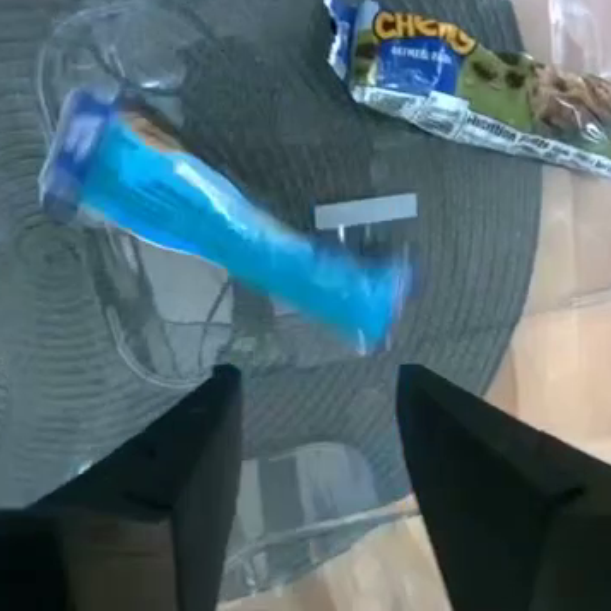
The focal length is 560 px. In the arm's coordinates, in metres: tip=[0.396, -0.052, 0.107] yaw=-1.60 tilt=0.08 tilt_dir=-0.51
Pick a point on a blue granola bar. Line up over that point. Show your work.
Blue granola bar: at (225, 226)
Going straight down, the gripper lands at: (296, 259)
Gap right in the picture: about -0.026 m
Gap up in the picture: about 0.017 m
Picture right, in the arm's axes = (cos(yaw), sin(yaw)) = (cos(-1.60), sin(-1.60)) = (-0.029, -1.000)
Picture up, in the arm's axes = (-sin(yaw), cos(yaw)) = (1.000, -0.029)
Move = gap right * picture right + gap up * picture up = -0.026 * (-0.029, -1.000) + 0.017 * (1.000, -0.029) = (0.018, 0.026) m
Target = tip + move = (0.396, -0.052) + (0.018, 0.026) = (0.414, -0.026) m
Distance to move = sqrt(0.018^2 + 0.026^2) = 0.032 m
Lined up already (within 0.02 m)? 0.032 >= 0.02, so no
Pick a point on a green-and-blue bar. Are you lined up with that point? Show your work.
Green-and-blue bar: at (505, 89)
Going straight down, the gripper lands at: (296, 259)
Gap right in the picture: about 0.068 m
Gap up in the picture: about 0.063 m
Picture right, in the arm's axes = (cos(yaw), sin(yaw)) = (cos(-1.60), sin(-1.60)) = (-0.029, -1.000)
Picture up, in the arm's axes = (-sin(yaw), cos(yaw)) = (1.000, -0.029)
Move = gap right * picture right + gap up * picture up = 0.068 * (-0.029, -1.000) + 0.063 * (1.000, -0.029) = (0.061, -0.070) m
Target = tip + move = (0.396, -0.052) + (0.061, -0.070) = (0.457, -0.122) m
Distance to move = sqrt(0.061^2 + (-0.070)^2) = 0.093 m
Lined up (within 0.02 m)? 0.093 >= 0.02, so no
